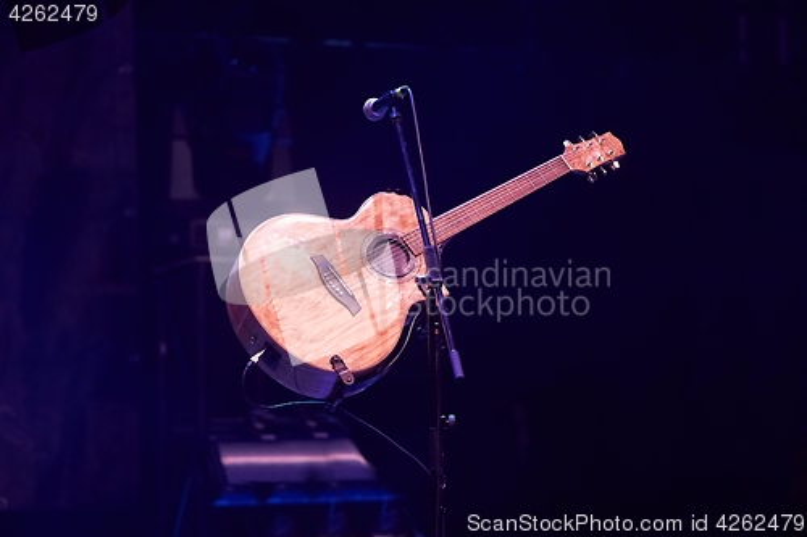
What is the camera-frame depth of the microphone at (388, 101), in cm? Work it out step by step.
Opposite edges: (362, 110), (408, 92)
Real size across the view ≈ 14.6 cm
Size in pixels = √((408 - 362)² + (110 - 92)²) = 49 px
Focal length ≈ 1940 px
Depth = focal length × real size / size in pixels = 1940 × 14.6 / 49 = 578.0 cm
